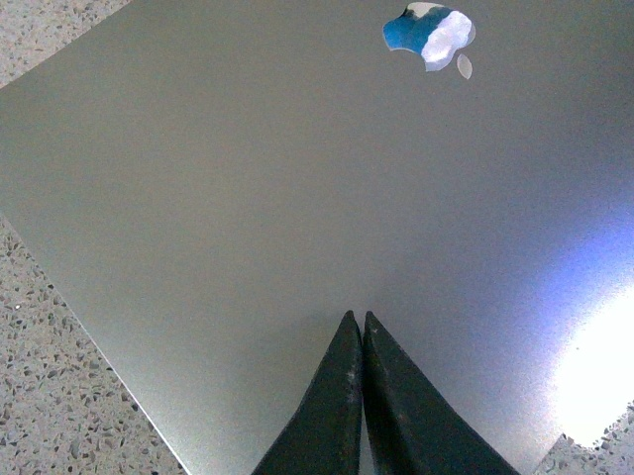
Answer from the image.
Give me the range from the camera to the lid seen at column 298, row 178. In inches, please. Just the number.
4.7

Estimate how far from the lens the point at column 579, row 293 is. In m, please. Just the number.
0.104

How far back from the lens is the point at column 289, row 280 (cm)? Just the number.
11.1

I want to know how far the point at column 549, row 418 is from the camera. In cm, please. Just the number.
9.9

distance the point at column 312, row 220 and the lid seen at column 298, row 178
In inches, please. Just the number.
0.6

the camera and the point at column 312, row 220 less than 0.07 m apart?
No.

